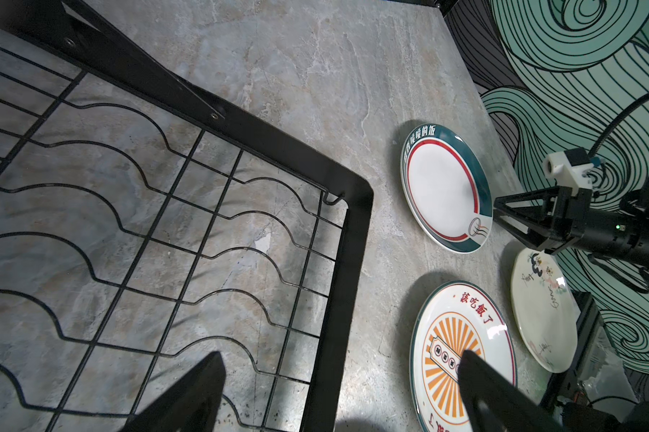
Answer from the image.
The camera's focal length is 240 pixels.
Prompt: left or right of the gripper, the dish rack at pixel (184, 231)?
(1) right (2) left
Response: 2

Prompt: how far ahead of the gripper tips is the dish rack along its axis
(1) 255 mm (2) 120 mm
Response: 2

